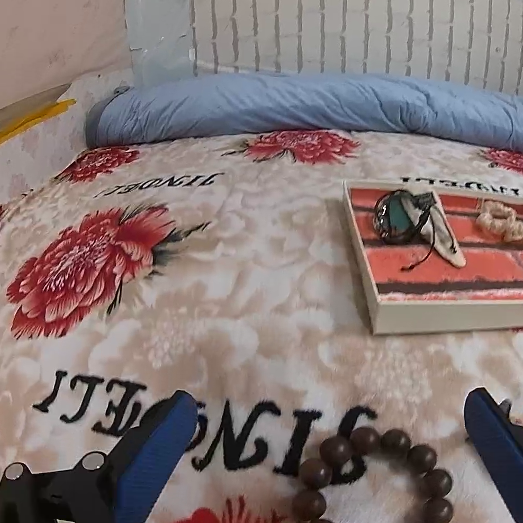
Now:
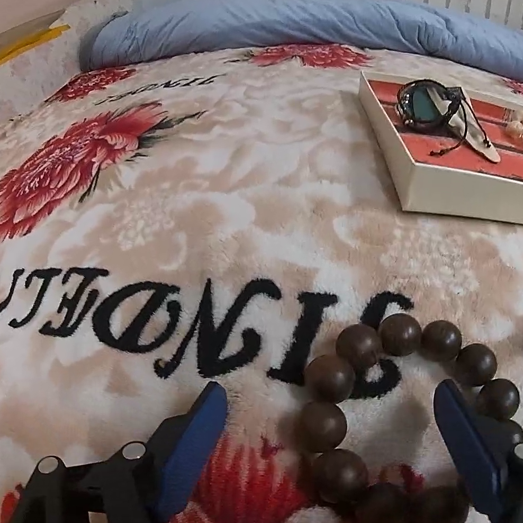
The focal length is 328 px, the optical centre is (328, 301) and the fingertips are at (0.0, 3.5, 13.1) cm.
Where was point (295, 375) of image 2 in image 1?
[292, 470]
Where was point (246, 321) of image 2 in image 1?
[257, 433]
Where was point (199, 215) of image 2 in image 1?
[214, 344]
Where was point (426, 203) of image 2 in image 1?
[392, 328]
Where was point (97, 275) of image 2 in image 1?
[137, 389]
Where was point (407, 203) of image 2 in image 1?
[376, 329]
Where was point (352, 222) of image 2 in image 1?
[332, 349]
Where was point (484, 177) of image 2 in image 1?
[437, 305]
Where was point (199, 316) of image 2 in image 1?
[222, 427]
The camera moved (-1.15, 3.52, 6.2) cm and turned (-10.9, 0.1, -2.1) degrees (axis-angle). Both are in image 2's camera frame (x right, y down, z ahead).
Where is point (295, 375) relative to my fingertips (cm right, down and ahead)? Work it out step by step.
Same point in image 1: (292, 470)
Lens distortion: too large to triangulate
Depth by eye ≈ 13.0 cm
Right of the camera = (x − centre x) × depth ÷ focal length = (295 − 328) × 13.0 ÷ 328 = -1.3 cm
Down from the camera = (y − centre y) × depth ÷ focal length = (375 − 301) × 13.0 ÷ 328 = 2.9 cm
From the fingertips = (right, down, depth) − fingertips = (-1.3, 2.9, 13.0) − (0.0, 3.5, 13.1) = (-1.3, -0.6, -0.1) cm
Is that point where the fingertips would close? yes
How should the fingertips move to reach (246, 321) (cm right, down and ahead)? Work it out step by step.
Same point in image 1: (257, 433)
Lens distortion: too large to triangulate
Depth by eye ≈ 14.4 cm
Right of the camera = (x − centre x) × depth ÷ focal length = (246 − 328) × 14.4 ÷ 328 = -3.6 cm
Down from the camera = (y − centre y) × depth ÷ focal length = (321 − 301) × 14.4 ÷ 328 = 0.9 cm
From the fingertips = (right, down, depth) − fingertips = (-3.6, 0.9, 14.4) − (0.0, 3.5, 13.1) = (-3.6, -2.6, 1.3) cm
Is that point where the fingertips would close? no
